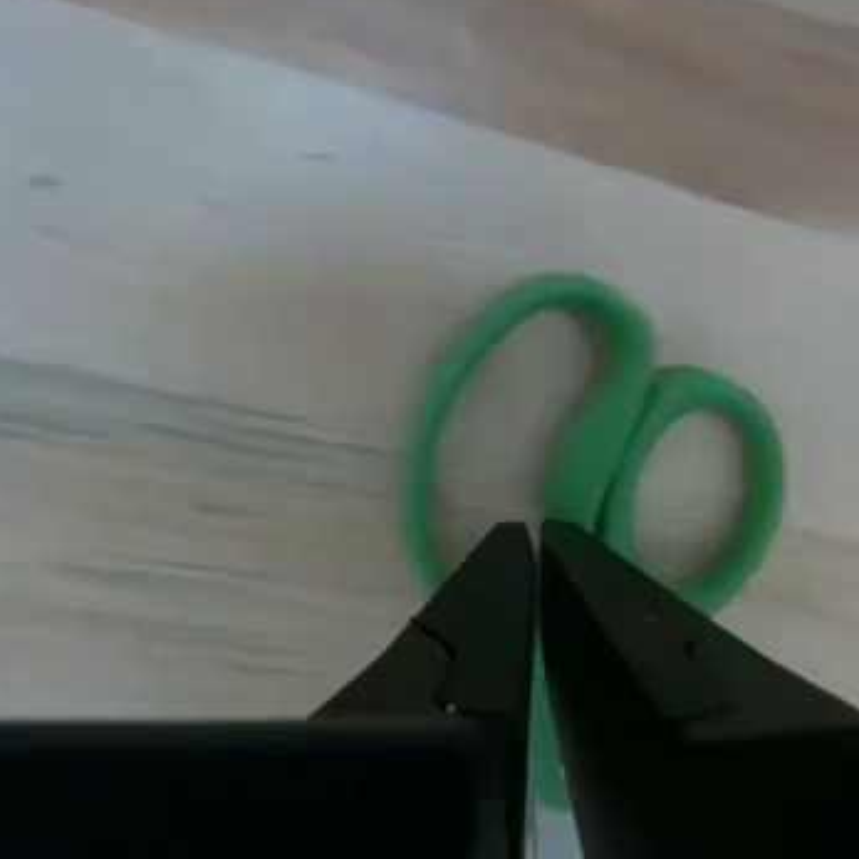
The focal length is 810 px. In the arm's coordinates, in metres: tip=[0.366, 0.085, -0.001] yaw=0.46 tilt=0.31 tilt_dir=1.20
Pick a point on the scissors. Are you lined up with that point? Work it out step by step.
Scissors: pixel (644, 397)
Where the gripper would land: (527, 545)
Offset right in the picture ≈ 0.016 m
Offset up in the picture ≈ 0.022 m
Picture right, in the arm's axes = (cos(yaw), sin(yaw)) = (cos(0.46), sin(0.46)) = (0.896, 0.444)
Picture up, in the arm's axes = (-sin(yaw), cos(yaw)) = (-0.444, 0.896)
Move = offset right × picture right + offset up × picture up = 0.016 × (0.896, 0.444) + 0.022 × (-0.444, 0.896) = (0.005, 0.027) m
Goal = tip + move = (0.366, 0.085) + (0.005, 0.027) = (0.371, 0.112) m
Distance to move = √(0.005² + 0.027²) = 0.027 m
Lined up (within 0.02 m)? 0.027 ≥ 0.02, so no
